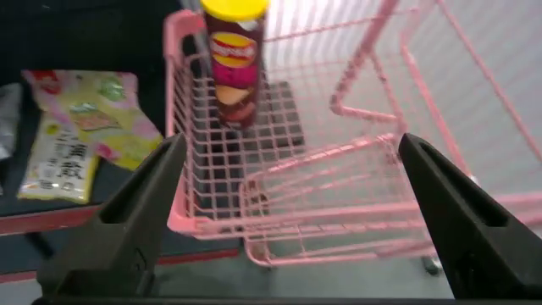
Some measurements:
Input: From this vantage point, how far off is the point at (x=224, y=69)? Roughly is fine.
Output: 350 millimeters.
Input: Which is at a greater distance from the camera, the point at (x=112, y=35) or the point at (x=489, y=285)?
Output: The point at (x=112, y=35) is the more distant one.
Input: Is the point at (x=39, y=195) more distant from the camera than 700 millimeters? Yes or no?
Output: no
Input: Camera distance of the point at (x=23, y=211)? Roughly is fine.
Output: It's roughly 512 millimeters from the lens.
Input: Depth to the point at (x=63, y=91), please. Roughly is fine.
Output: 402 millimeters, roughly.
